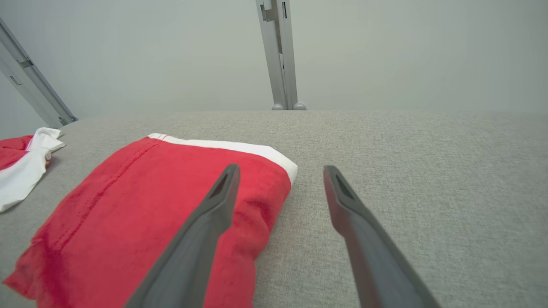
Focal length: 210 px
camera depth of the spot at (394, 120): 29 centimetres.
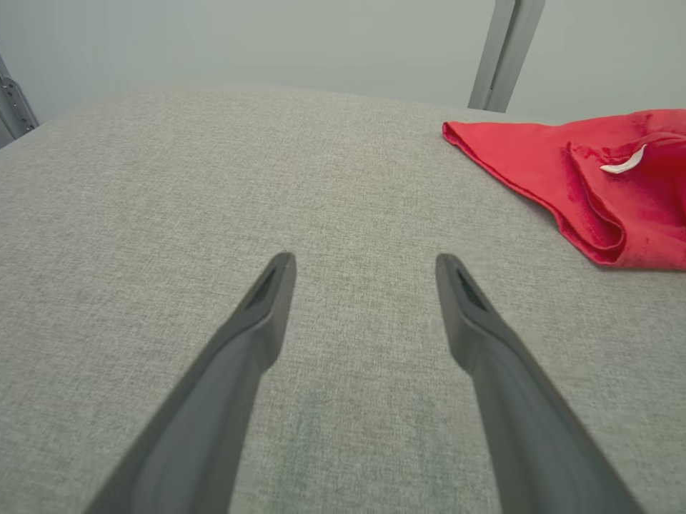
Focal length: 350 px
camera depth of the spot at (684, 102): 59 centimetres.
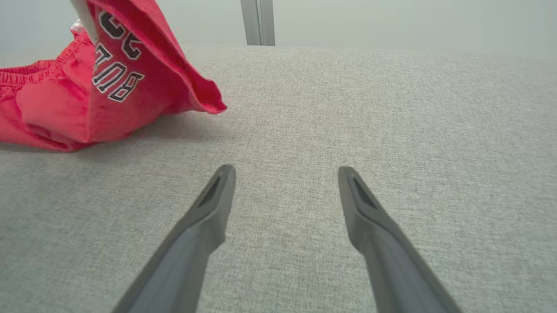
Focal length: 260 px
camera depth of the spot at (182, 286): 6 centimetres.
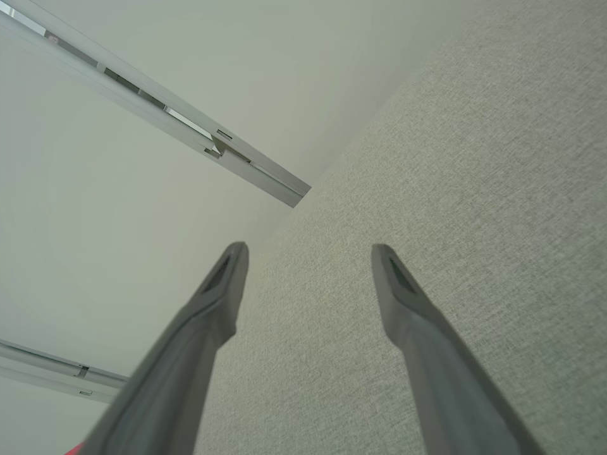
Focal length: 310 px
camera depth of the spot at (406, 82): 37 centimetres.
